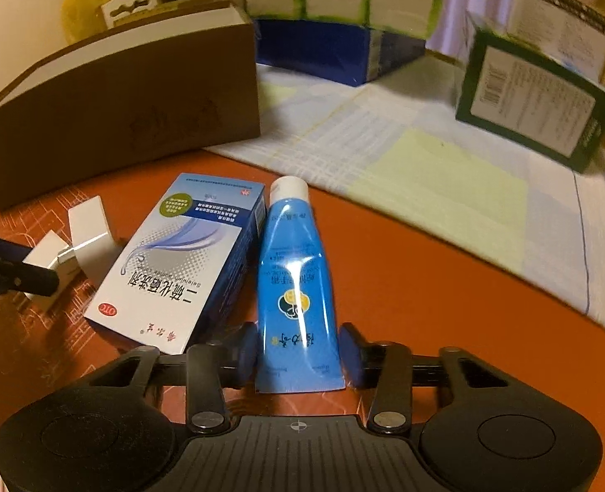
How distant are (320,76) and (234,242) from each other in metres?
0.336

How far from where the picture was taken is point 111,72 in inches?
7.58

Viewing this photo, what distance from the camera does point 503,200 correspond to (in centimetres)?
24.0

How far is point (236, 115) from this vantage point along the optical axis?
266 mm

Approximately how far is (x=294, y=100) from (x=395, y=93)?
13.8cm

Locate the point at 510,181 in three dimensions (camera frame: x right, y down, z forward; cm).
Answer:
(21.1, -6.7, 25.9)

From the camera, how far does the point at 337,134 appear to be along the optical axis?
293 mm

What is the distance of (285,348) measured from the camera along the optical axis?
0.138 meters

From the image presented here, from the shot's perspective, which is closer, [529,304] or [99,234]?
[99,234]

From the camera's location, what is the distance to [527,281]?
187 millimetres

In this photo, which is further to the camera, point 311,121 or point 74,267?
point 311,121

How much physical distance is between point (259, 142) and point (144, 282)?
0.619 ft

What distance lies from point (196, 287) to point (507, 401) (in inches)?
5.26

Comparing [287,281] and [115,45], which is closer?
[287,281]

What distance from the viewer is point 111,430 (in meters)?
0.045

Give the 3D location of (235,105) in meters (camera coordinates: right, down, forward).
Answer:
(-0.061, -0.128, 0.257)

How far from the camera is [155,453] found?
0.140 ft
